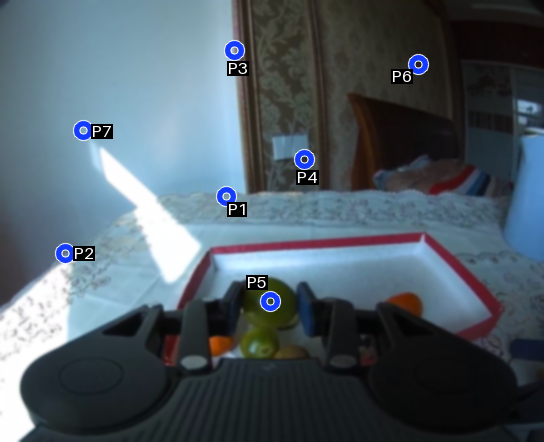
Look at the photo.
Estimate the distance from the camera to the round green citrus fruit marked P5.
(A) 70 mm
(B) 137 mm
B
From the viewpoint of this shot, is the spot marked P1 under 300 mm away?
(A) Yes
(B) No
B
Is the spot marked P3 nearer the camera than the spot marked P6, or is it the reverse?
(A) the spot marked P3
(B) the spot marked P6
A
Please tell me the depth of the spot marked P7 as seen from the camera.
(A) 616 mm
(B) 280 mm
A
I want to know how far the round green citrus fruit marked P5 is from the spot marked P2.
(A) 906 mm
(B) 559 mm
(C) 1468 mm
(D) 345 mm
A
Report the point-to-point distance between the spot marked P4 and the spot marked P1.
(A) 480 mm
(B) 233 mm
A
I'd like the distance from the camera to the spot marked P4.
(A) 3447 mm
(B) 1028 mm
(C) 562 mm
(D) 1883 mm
B
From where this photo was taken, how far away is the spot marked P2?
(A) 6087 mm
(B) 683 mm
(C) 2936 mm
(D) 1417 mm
B
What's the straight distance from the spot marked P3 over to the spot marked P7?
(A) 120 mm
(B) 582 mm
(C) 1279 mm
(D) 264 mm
B
